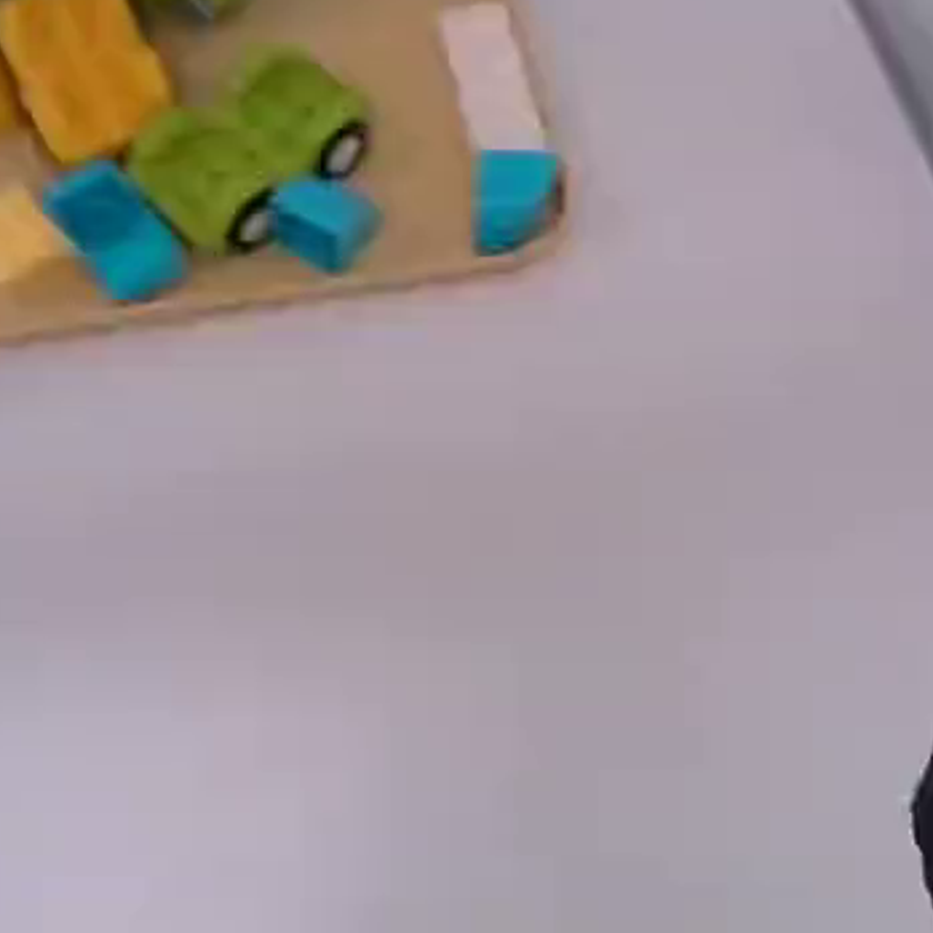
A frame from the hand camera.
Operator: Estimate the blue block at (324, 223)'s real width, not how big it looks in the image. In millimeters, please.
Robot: 38 millimetres.
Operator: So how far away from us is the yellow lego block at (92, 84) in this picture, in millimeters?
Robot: 433 millimetres.
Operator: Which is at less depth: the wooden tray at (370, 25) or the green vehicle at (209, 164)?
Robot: The green vehicle.
